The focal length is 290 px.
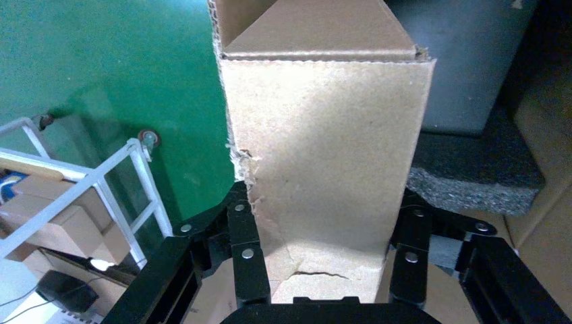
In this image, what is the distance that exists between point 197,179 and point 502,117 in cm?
135.2

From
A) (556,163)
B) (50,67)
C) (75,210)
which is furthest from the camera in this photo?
(50,67)

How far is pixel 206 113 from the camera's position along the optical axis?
4.051ft

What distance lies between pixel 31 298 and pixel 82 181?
105.6 cm

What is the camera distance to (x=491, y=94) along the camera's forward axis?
1.128ft

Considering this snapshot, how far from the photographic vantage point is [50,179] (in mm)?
1150

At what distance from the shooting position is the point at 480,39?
0.315 meters

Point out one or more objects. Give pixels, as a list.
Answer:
- small box (324,175)

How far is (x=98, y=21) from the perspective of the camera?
3.718 ft

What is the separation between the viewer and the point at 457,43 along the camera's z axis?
12.74 inches

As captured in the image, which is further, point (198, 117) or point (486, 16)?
point (198, 117)

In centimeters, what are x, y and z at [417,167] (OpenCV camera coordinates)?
(15.5, 0.3, 34.7)

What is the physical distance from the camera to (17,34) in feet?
4.261

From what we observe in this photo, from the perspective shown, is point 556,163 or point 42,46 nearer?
point 556,163

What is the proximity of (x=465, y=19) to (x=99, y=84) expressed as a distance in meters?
1.473

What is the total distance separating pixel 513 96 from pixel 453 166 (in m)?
0.145

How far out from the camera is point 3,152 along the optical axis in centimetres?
120.9

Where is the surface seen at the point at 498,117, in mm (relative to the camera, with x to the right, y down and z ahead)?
(291, -67, 401)
